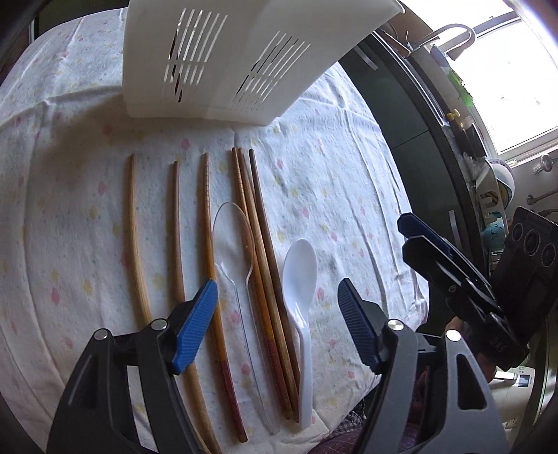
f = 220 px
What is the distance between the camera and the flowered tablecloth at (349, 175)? 23.4 centimeters
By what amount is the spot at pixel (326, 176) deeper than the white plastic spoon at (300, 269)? 5.0 centimeters
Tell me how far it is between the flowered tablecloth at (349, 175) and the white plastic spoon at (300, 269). 13.5 centimeters
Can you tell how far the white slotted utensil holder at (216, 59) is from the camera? 9.5 centimeters
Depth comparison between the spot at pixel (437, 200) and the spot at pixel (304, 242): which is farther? the spot at pixel (437, 200)
